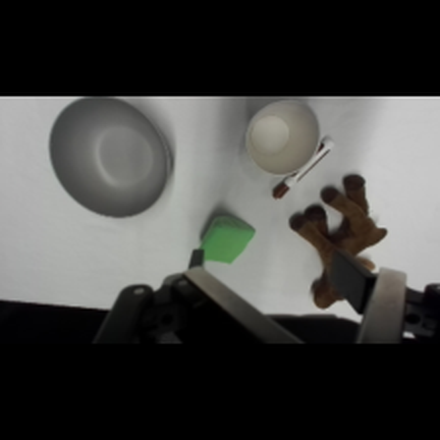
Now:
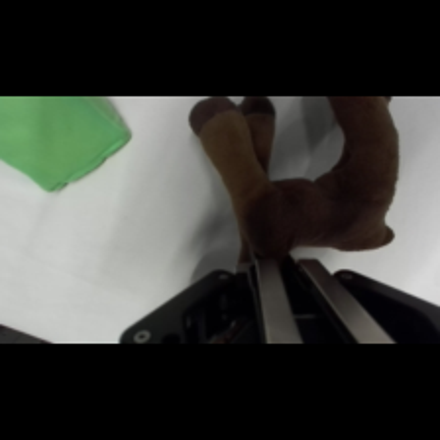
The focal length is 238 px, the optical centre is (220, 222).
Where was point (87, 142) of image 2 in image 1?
[243, 243]
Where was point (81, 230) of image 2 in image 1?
[244, 272]
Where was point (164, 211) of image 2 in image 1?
[275, 254]
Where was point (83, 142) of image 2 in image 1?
[242, 243]
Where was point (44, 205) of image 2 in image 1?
[227, 267]
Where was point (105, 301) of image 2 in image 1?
[260, 296]
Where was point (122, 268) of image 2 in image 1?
[264, 281]
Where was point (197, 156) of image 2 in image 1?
[283, 229]
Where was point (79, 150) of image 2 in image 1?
[241, 246]
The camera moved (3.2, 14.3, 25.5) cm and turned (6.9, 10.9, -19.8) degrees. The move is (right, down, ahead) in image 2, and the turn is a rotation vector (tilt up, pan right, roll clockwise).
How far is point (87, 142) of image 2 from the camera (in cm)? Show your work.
In image 1: (243, 243)
Lens distortion: small
Without the rotation = (243, 243) rotated by (-6.9, -10.9, 19.8) degrees = (185, 271)
Shift in y = 271 - 142 = 129 px
Pixels from centre = 271 - 222 = 49 px
Depth = (focal length * move down - pixels from centre * move ahead) / shift = (238 * 14.3 - 49 * 25.5) / 129 = (3403.4 - 1249.5) / 129 = 2153.9 / 129 = 16.7 cm
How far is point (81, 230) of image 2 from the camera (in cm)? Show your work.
In image 1: (244, 272)
Lens distortion: small
Without the rotation = (244, 272) rotated by (-6.9, -10.9, 19.8) degrees = (175, 300)
Shift in x = 175 - 81 = 94 px
Pixels from centre = 175 - 220 = -45 px
Depth = (focal length * move right - pixels from centre * move ahead) / shift = (238 * 3.2 - (-45) * 25.5) / 94 = (761.6 - (-1147.5)) / 94 = 1909.1 / 94 = 20.3 cm
